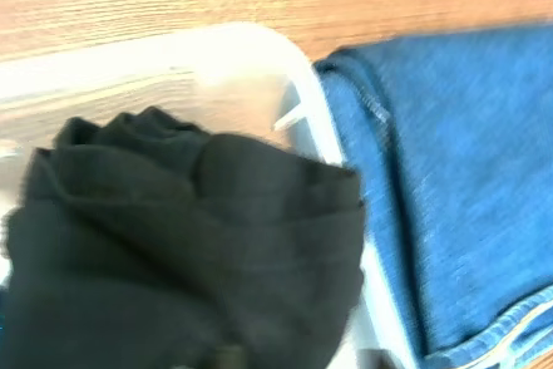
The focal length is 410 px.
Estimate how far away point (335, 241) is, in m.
0.146
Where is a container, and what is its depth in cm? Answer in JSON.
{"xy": [225, 74], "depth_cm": 13.7}
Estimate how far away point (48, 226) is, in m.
0.138
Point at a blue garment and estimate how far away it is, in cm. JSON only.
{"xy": [509, 225], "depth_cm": 29.7}
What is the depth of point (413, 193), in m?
0.242
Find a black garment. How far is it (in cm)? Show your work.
Pixel: (186, 237)
Edges: (12, 270), (352, 307)
Span in pixels = sqrt((352 - 12)^2 + (307 - 270)^2) = 342 px
Physical span ≈ 12.1 cm
Depth = focal length * physical span / span in pixels = 410 * 12.1 / 342 = 14.5 cm
